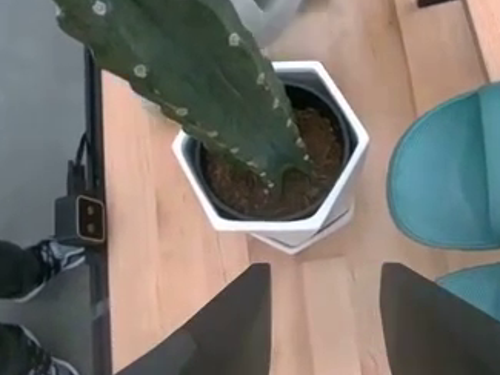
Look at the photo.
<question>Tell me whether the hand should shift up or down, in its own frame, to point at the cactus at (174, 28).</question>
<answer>up</answer>
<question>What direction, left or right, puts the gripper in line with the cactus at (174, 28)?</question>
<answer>left</answer>
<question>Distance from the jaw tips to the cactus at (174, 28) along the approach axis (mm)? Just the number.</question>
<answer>102</answer>
